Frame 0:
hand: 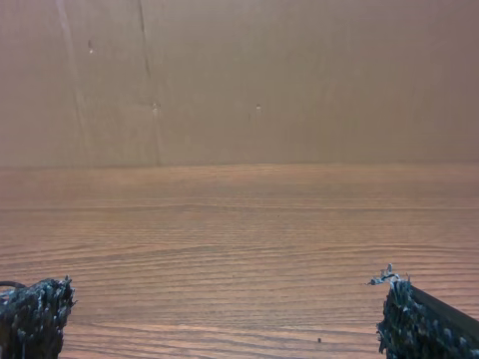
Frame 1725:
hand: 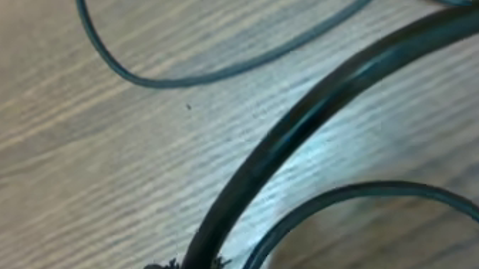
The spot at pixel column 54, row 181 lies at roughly 23.1 cm from the camera.
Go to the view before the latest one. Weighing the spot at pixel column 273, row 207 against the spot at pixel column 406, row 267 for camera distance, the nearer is the spot at pixel column 406, row 267.
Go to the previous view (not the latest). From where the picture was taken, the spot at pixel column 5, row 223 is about 46.9 cm away.
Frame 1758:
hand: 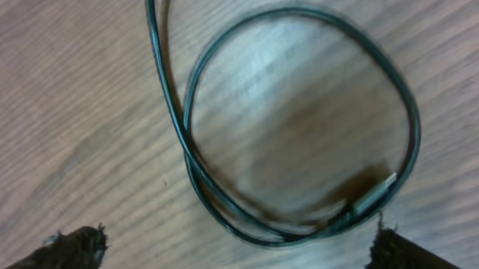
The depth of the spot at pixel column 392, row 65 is 14.2 cm.
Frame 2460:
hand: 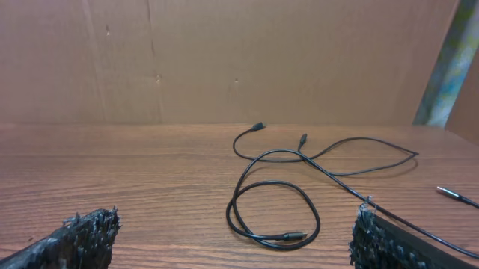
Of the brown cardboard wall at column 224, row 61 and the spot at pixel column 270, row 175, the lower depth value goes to the spot at pixel column 270, row 175.
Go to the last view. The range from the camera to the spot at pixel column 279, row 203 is 36.7 cm.
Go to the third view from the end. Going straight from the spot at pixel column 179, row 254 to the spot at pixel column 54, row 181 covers 7.7 cm.
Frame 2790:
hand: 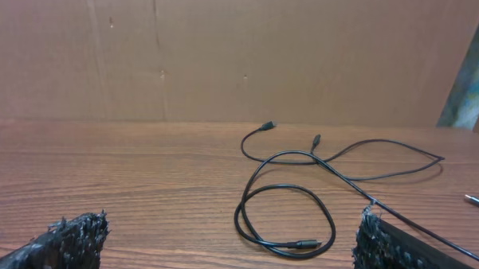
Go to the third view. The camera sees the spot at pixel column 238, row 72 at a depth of 15.9 cm.
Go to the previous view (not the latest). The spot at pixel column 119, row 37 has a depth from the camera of 54.6 cm.
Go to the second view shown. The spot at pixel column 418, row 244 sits 19.1 cm from the camera.
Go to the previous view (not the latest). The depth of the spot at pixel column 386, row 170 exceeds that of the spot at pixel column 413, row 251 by 38.4 cm.
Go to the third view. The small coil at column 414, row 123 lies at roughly 14.4 cm from the camera.
